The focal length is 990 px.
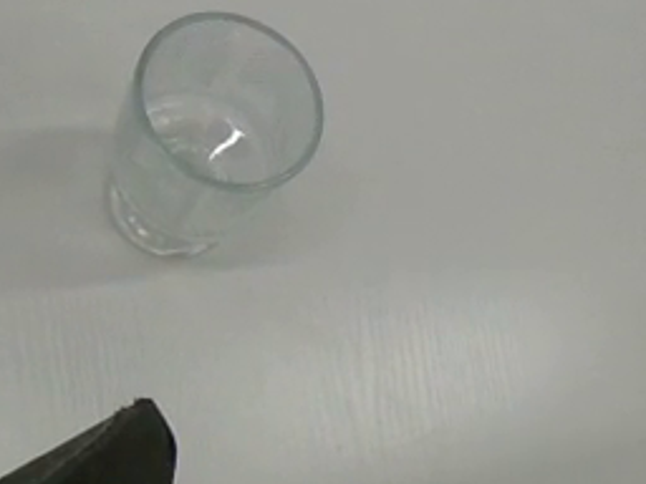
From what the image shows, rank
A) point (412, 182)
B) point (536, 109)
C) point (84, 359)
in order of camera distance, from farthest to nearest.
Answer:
point (536, 109) > point (412, 182) > point (84, 359)

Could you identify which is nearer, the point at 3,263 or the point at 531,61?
the point at 3,263

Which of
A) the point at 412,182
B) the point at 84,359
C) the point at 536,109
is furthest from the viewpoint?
the point at 536,109

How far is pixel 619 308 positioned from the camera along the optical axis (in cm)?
53.4

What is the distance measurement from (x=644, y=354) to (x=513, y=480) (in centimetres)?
11.2

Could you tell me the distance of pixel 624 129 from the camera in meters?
0.569

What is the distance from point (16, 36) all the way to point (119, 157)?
102mm

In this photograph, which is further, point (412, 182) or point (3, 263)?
point (412, 182)

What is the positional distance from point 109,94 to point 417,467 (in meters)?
0.224

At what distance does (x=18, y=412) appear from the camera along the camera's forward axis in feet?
1.396

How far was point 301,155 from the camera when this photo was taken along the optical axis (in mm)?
382

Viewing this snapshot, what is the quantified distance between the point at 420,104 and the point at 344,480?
0.200 metres

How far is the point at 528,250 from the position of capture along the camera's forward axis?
52.5 centimetres

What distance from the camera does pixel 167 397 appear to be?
1.462 feet

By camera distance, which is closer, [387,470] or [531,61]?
[387,470]

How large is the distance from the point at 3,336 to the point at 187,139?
0.368ft

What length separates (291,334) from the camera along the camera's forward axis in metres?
0.471

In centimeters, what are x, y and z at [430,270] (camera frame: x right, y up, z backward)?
(5.5, -1.5, -50.3)

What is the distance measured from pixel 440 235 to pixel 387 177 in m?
0.040

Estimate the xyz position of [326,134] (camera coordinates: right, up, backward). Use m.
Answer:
(0.003, 0.052, -0.506)

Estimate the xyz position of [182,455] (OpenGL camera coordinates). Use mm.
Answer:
(-61, -94, -441)

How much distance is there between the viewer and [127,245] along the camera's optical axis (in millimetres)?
460

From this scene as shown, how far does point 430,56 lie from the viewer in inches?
21.18
